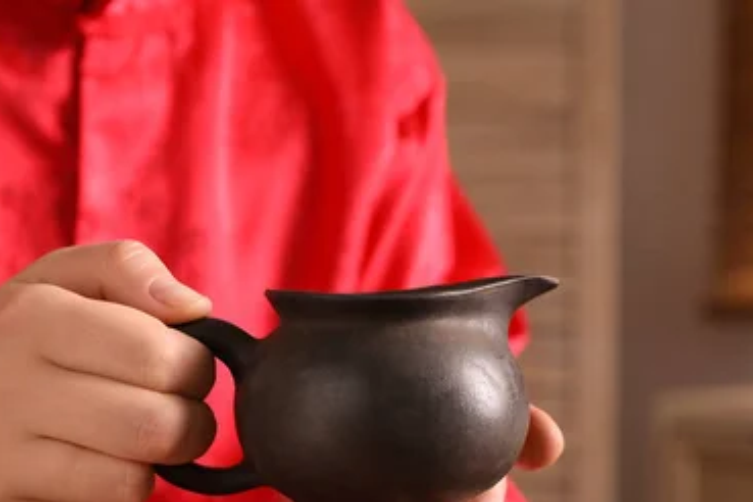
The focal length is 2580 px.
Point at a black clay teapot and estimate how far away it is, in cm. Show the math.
Location: (374, 398)
Endpoints: (158, 468), (517, 370)
Size in pixels = sqrt((517 - 158)^2 + (468 - 370)^2) = 372 px
Actual size ≈ 10.2 cm
Depth = focal length * actual size / size in pixels = 2580 * 10.2 / 372 = 70.7 cm
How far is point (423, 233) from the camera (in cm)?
106.4
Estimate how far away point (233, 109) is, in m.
1.05
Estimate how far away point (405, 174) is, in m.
1.07
